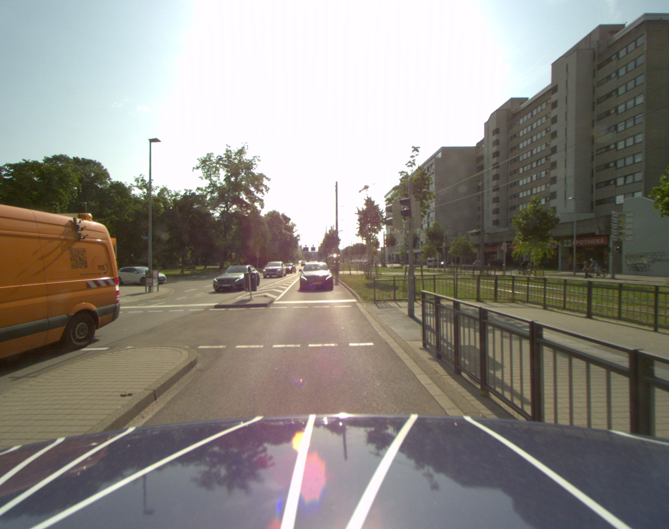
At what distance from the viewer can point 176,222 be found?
36.7 meters

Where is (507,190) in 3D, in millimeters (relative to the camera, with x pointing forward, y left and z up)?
(75978, -41021, 17848)

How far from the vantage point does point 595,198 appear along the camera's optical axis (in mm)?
53446

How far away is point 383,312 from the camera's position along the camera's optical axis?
9322mm

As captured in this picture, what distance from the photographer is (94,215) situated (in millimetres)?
62234

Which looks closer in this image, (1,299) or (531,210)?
(1,299)

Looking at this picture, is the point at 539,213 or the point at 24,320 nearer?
the point at 24,320

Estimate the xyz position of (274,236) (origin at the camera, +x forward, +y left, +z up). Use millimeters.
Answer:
(57080, 12007, 5410)

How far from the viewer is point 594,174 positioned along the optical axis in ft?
175

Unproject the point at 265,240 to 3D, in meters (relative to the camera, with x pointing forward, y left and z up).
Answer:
(46.05, 11.10, 3.70)

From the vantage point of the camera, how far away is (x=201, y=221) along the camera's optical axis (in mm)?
40410

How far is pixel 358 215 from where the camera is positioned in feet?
72.3

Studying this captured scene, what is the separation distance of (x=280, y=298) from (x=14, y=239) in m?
9.74

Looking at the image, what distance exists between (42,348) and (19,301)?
36.0 inches

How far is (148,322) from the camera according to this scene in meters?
8.52

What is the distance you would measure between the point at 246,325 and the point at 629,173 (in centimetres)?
6314

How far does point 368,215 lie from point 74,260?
1831 centimetres

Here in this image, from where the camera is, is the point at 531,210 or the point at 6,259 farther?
the point at 531,210

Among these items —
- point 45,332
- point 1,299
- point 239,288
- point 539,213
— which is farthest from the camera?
point 539,213

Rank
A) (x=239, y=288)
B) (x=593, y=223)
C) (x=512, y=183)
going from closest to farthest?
(x=239, y=288)
(x=593, y=223)
(x=512, y=183)

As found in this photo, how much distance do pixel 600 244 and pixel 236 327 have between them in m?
55.7

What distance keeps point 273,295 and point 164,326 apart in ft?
22.6

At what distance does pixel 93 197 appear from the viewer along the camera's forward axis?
58526 mm
